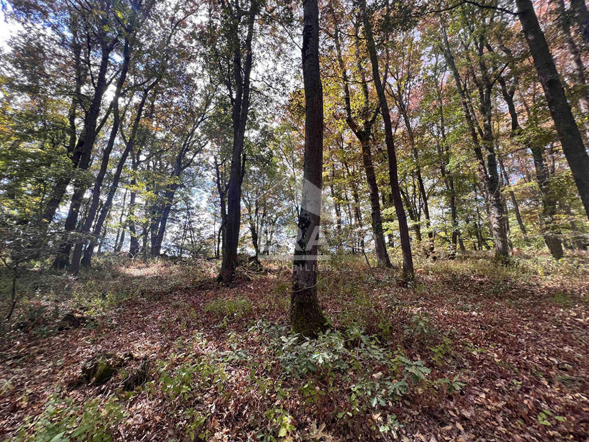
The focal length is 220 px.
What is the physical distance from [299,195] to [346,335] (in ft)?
57.1

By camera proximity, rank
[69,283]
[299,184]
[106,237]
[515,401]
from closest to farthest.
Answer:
1. [515,401]
2. [69,283]
3. [299,184]
4. [106,237]

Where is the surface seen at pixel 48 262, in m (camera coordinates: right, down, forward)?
(-13.57, 2.30, 12.06)

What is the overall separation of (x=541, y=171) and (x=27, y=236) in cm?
1880

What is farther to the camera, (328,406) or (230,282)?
(230,282)

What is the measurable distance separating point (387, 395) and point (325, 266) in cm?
771

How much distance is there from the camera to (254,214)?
22.3 m

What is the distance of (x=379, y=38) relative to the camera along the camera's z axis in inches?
302

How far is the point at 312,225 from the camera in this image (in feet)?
15.1

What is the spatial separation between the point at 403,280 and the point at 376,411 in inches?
222

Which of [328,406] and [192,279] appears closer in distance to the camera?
[328,406]

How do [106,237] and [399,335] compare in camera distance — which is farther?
[106,237]

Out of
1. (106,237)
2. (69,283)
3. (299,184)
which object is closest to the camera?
(69,283)

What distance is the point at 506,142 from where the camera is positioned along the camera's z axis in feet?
29.6

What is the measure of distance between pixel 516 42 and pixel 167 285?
19.1 m

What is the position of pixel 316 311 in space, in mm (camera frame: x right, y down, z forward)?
(461, 1907, 4617)

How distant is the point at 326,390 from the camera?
3.27m

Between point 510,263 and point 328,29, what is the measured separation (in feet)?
40.0

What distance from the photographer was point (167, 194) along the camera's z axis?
869 inches

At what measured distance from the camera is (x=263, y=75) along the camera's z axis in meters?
11.2

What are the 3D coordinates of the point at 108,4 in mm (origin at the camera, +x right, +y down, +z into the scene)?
(-9767, -11393, 11492)

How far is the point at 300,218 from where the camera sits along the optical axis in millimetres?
4723

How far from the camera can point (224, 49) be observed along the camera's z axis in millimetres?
8594
